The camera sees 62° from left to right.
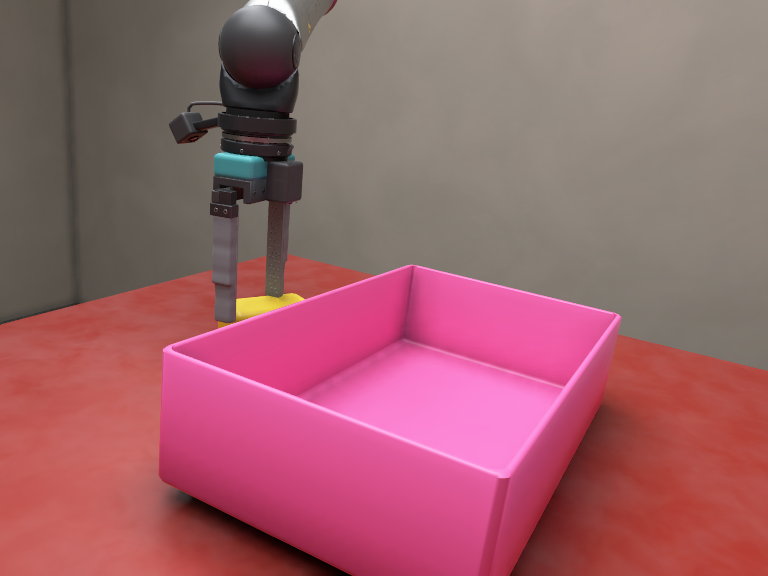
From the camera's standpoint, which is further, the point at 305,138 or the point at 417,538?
the point at 305,138

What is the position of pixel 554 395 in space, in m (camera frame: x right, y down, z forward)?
(0.161, 0.102, 0.606)

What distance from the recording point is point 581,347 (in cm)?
61.0

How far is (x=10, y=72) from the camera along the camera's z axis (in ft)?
7.73

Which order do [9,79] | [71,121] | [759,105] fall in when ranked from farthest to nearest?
[71,121] → [9,79] → [759,105]

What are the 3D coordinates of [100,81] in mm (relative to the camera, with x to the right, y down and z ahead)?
(-1095, -798, 2475)

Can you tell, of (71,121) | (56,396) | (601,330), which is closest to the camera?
(56,396)

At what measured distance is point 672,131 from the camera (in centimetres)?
157.0

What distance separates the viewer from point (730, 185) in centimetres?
153.5

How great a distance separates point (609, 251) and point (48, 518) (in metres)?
1.56

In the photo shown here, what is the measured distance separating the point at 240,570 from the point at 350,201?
1747mm

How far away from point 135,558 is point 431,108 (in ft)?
5.46

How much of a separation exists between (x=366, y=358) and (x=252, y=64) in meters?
0.29

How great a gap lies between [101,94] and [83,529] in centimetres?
246.9

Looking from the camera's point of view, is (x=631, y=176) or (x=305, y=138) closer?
(x=631, y=176)

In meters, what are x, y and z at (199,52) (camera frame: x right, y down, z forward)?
(-0.638, -0.814, 2.216)

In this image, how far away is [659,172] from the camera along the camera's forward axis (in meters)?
1.60

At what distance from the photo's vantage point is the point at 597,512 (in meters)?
0.44

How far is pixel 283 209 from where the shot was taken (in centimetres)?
63.7

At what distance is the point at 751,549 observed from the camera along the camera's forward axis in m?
0.42

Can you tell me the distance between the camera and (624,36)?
1.58 metres

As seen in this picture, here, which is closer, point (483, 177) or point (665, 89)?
point (665, 89)

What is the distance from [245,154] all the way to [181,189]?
1.96m
